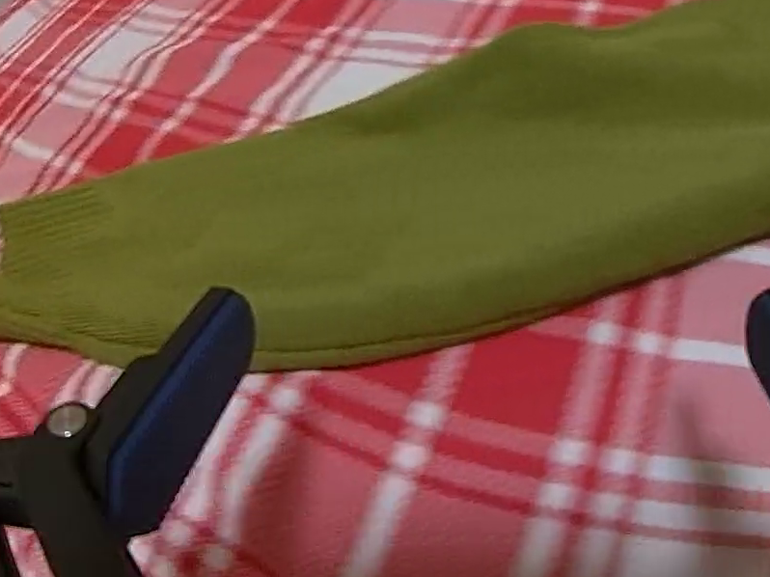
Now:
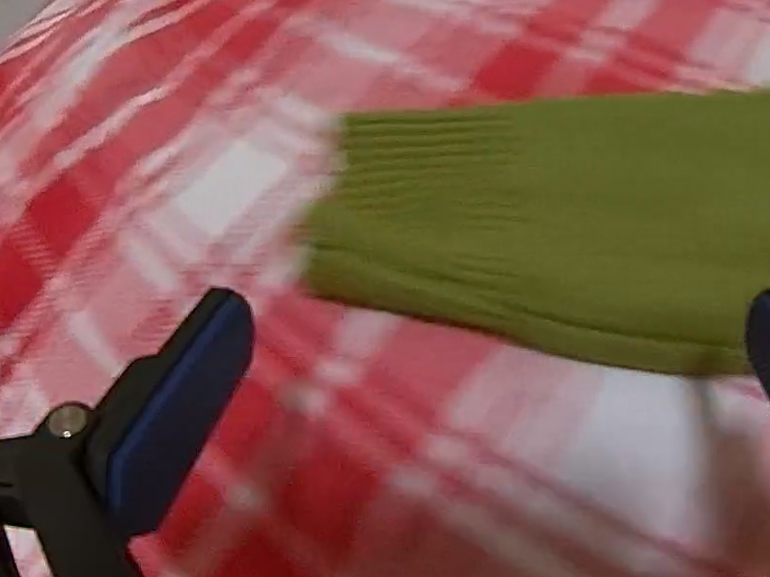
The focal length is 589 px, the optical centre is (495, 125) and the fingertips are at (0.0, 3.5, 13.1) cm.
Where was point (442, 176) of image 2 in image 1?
[50, 241]
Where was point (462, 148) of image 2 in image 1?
[64, 217]
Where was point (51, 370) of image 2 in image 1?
out of view
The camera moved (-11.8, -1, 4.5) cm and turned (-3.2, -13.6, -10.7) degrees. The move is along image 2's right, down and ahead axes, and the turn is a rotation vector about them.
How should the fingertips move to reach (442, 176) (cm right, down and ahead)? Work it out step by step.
In image 1: (50, 241)
Lens distortion: too large to triangulate
Depth ≈ 17.8 cm
Right of the camera = (x - centre x) * depth / focal length = (442 - 495) * 17.8 / 589 = -1.6 cm
Down from the camera = (y - centre y) * depth / focal length = (176 - 125) * 17.8 / 589 = 1.5 cm
From the fingertips = (right, down, depth) - fingertips = (-1.6, 1.5, 17.8) - (0.0, 3.5, 13.1) = (-1.6, -2.0, 4.7) cm
Would closing now pinch that exact spot? no
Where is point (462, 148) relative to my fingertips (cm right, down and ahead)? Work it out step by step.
In image 1: (64, 217)
Lens distortion: too large to triangulate
Depth ≈ 18.4 cm
Right of the camera = (x - centre x) * depth / focal length = (462 - 495) * 18.4 / 589 = -1.0 cm
Down from the camera = (y - centre y) * depth / focal length = (148 - 125) * 18.4 / 589 = 0.7 cm
From the fingertips = (right, down, depth) - fingertips = (-1.0, 0.7, 18.4) - (0.0, 3.5, 13.1) = (-1.0, -2.8, 5.3) cm
Would closing now pinch that exact spot? no
